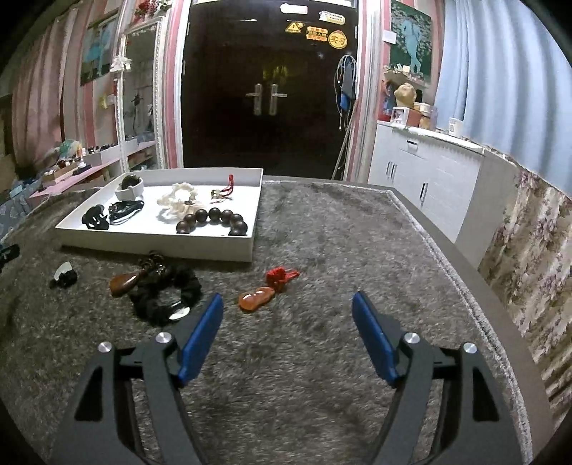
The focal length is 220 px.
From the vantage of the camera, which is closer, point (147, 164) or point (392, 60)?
point (392, 60)

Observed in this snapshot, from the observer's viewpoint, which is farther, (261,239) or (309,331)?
(261,239)

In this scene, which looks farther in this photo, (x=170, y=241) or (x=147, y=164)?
(x=147, y=164)

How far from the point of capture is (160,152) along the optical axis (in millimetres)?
1355

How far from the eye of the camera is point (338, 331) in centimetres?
16.9

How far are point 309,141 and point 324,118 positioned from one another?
0.24 m

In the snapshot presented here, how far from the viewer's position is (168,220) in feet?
0.97

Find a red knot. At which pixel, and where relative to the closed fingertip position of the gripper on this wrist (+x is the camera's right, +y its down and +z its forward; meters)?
[277,277], offset (-0.010, 0.002, 0.073)

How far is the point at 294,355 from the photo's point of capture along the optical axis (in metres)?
0.15

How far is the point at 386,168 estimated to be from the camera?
4.199 ft

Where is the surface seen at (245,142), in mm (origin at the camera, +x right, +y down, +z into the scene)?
(-338, -772, 1694)

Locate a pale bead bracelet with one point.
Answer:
(179,202)

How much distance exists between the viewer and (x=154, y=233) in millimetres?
210

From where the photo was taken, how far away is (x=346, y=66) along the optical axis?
4.424 ft

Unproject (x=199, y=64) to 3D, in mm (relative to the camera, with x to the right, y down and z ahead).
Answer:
(-709, -1390, 1293)

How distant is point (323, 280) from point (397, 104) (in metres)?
1.57

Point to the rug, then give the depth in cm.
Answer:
[340, 250], 26.6 cm

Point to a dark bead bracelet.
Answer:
(215, 220)

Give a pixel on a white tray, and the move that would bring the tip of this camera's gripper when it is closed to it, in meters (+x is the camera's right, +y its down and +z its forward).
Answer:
(157,247), offset (-0.147, -0.023, 0.091)

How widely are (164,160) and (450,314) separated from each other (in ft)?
5.87

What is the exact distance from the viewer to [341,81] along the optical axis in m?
1.43

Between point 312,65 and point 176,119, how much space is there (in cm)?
117.9
